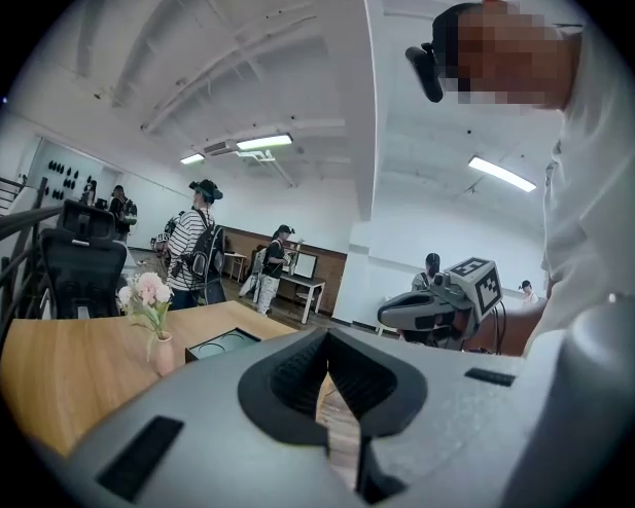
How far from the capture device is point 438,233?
259.7 cm

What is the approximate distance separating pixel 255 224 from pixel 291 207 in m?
1.090

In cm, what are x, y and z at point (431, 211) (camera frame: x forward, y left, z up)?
(266.2, -232.5, 88.0)

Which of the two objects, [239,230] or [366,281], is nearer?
[366,281]

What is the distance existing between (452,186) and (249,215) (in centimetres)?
487.2

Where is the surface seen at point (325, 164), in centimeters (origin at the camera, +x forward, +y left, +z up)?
(304.6, -16.5, 193.4)

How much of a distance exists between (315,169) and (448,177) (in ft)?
9.218

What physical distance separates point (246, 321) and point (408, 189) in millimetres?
3527

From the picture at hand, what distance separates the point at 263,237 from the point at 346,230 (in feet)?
6.710

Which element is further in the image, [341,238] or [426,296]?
[341,238]

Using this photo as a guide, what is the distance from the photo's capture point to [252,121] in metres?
2.338

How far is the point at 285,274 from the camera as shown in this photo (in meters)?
2.858

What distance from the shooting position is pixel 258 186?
3.985 meters

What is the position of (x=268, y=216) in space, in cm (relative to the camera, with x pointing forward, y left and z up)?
(380.2, 125.8, 95.6)

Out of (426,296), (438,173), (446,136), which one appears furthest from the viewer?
(438,173)

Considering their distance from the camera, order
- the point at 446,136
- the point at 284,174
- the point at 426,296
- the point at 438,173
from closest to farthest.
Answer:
the point at 426,296 < the point at 446,136 < the point at 438,173 < the point at 284,174

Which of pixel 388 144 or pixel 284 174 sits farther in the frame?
pixel 284 174

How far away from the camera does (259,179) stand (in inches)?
157.45

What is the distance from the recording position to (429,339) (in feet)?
0.596

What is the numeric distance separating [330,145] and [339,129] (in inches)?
16.35

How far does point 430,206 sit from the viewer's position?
267.6cm

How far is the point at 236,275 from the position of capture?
3942mm

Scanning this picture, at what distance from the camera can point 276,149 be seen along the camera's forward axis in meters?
2.922
